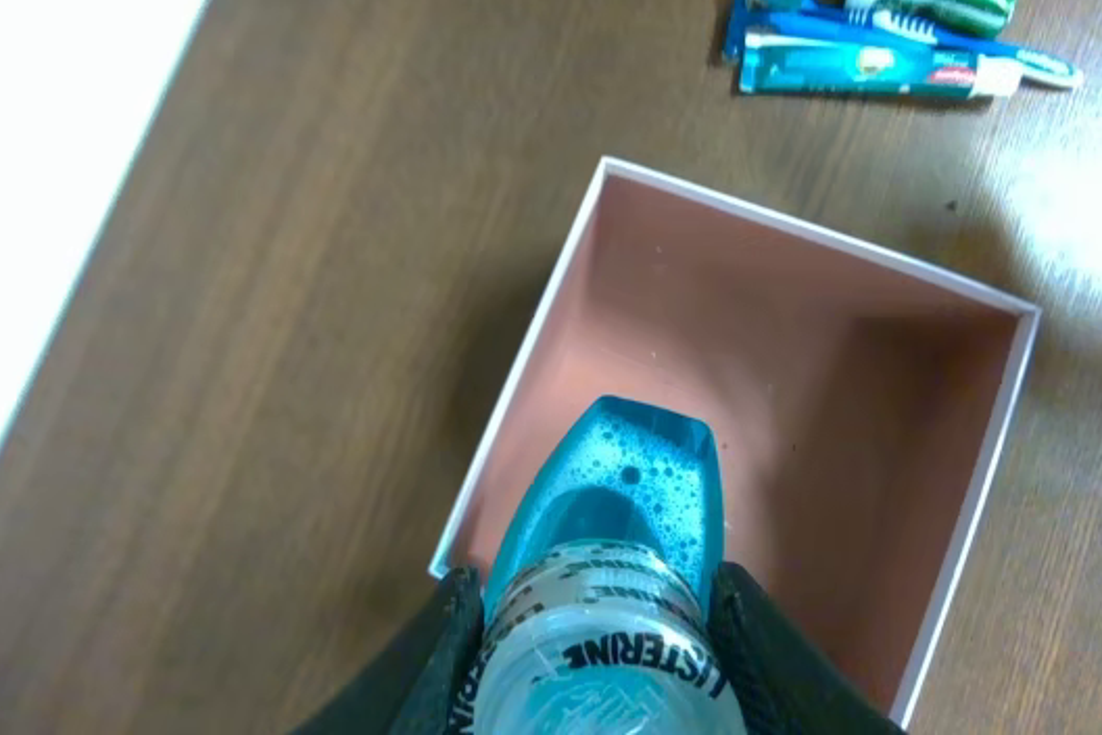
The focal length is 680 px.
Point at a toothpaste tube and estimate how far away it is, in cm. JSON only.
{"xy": [789, 65], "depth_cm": 38.1}
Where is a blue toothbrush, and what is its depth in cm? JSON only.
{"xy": [1048, 69], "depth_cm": 36.6}
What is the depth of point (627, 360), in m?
0.374
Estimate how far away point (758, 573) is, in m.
0.349
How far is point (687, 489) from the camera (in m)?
0.112
